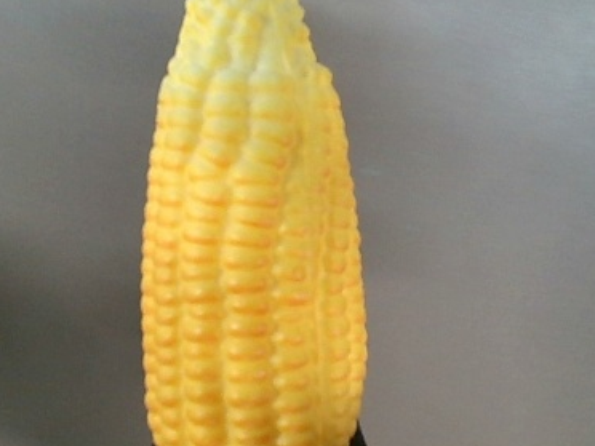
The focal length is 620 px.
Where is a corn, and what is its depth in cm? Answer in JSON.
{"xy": [251, 290], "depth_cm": 11.4}
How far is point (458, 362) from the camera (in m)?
0.313
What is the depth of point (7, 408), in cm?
37.2
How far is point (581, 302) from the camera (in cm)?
29.4
